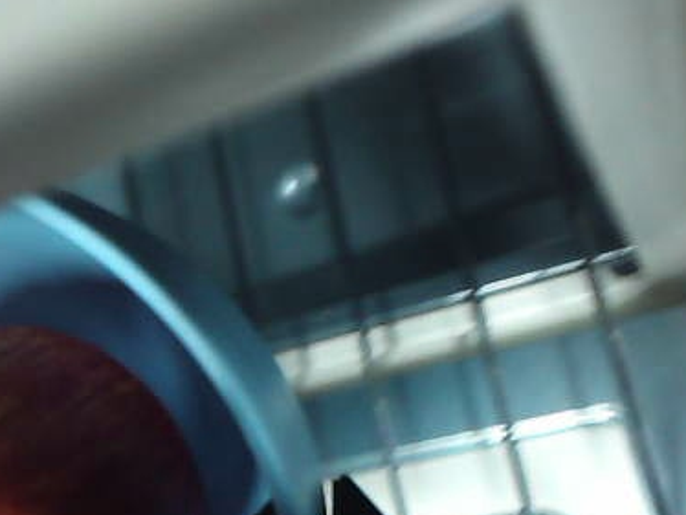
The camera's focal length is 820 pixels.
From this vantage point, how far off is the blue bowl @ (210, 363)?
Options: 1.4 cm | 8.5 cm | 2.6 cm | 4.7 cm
8.5 cm
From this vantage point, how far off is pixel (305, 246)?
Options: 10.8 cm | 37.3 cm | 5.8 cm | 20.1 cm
20.1 cm
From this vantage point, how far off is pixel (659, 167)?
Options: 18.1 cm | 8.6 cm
8.6 cm
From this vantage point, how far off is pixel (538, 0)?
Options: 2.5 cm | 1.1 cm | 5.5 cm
5.5 cm
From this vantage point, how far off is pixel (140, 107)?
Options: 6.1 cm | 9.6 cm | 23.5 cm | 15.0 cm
6.1 cm
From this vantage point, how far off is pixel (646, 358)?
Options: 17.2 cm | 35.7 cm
17.2 cm
